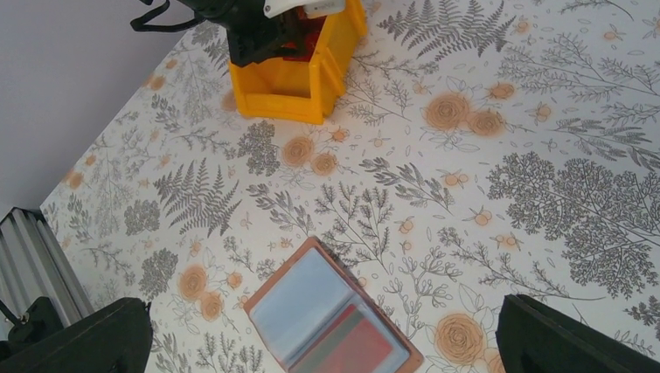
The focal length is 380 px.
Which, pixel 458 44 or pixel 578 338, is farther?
pixel 458 44

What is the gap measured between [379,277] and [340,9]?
0.269 m

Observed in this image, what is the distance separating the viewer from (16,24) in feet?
1.628

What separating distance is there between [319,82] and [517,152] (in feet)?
0.670

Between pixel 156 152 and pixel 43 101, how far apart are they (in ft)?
0.687

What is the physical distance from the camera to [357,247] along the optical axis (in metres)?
0.374

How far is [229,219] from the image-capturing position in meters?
0.445

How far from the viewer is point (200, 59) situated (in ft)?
1.920

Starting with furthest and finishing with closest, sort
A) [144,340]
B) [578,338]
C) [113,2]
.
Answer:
[113,2] → [144,340] → [578,338]

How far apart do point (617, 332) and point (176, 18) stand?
0.721 meters

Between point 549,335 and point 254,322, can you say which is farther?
point 254,322

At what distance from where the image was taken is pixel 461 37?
422 mm

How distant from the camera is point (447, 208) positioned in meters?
0.356

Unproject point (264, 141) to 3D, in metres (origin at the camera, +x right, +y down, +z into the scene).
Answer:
(-0.083, -0.056, 0.471)

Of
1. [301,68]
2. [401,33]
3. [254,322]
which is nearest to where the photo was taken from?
[254,322]

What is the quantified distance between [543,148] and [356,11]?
252 millimetres

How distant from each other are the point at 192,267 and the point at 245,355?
0.408 ft

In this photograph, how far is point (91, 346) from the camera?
73mm

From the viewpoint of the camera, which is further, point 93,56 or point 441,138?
point 93,56

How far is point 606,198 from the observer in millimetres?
312

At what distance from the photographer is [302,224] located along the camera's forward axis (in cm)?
40.7

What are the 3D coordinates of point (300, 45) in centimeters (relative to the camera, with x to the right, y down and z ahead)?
(-3.4, -16.1, 42.6)

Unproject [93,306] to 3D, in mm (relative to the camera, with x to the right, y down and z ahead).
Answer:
(-306, 155, 475)
